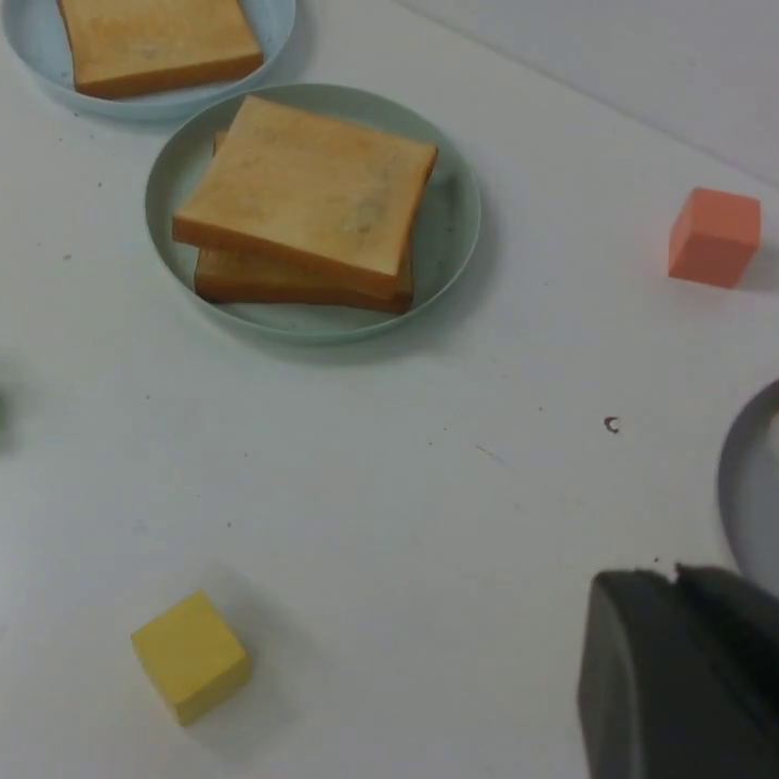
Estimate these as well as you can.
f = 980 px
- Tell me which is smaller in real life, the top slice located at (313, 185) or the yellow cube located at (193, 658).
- the yellow cube
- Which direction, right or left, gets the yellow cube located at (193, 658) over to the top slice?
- right
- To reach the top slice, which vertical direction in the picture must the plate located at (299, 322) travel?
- up
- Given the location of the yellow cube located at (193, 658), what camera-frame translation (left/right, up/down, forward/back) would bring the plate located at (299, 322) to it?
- left 46 millimeters, down 146 millimeters, back 126 millimeters
